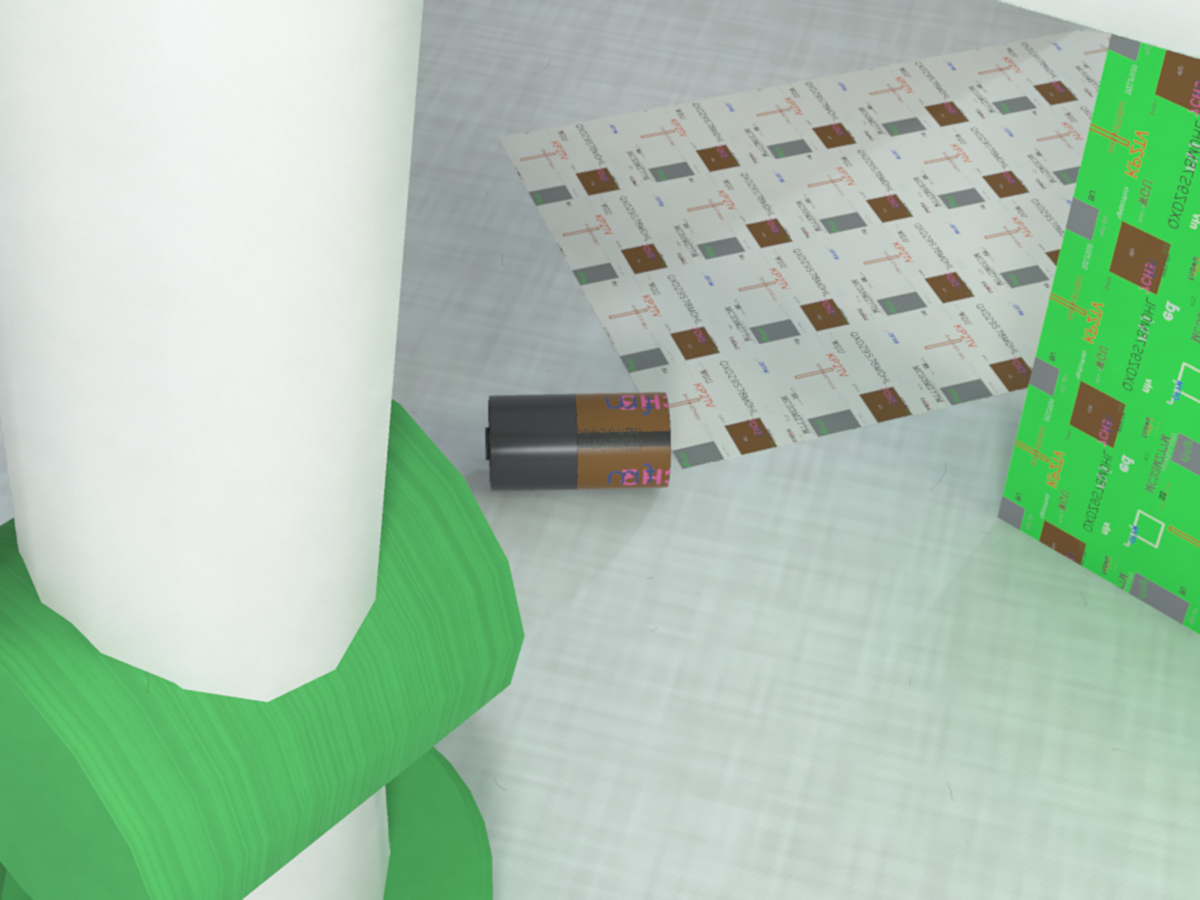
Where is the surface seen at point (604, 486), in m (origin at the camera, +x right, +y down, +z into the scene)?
(0.002, 0.012, 0.688)

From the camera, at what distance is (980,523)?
27.29 inches

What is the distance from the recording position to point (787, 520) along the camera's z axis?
0.692 meters

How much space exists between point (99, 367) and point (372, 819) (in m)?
0.191

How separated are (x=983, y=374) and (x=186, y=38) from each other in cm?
49.7

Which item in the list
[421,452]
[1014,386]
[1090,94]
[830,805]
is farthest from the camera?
[1090,94]

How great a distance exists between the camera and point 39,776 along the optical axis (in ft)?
1.412

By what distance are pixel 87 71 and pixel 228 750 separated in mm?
173

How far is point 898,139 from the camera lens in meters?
0.856

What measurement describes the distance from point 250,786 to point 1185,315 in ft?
1.037

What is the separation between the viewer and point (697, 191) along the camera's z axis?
32.50 inches

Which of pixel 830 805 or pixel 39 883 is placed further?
pixel 830 805

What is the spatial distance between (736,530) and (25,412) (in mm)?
349

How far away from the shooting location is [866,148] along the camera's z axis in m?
0.851

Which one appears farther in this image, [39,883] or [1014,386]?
[1014,386]

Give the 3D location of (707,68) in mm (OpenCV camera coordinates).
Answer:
(47, -168, 892)

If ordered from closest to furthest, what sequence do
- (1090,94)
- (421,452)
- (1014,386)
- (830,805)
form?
1. (421,452)
2. (830,805)
3. (1014,386)
4. (1090,94)

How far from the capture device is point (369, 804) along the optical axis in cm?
50.1

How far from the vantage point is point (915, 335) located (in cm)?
76.4

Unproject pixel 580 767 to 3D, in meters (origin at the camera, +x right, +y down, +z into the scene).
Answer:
(-0.006, 0.096, 0.613)

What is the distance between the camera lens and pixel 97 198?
32.1 cm

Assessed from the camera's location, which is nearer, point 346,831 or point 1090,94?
point 346,831

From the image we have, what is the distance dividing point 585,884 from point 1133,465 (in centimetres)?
21.8
